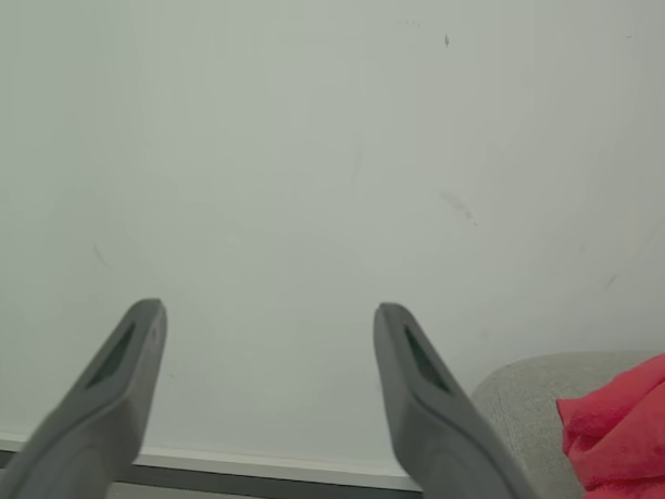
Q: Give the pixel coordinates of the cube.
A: I can't find the cube in this picture.
Q: Find the real distance, not the image one, between point (21, 256) and the seat at (516, 394). Answer in a sentence.
A: The distance separating point (21, 256) and the seat at (516, 394) is roughly 59.4 cm.
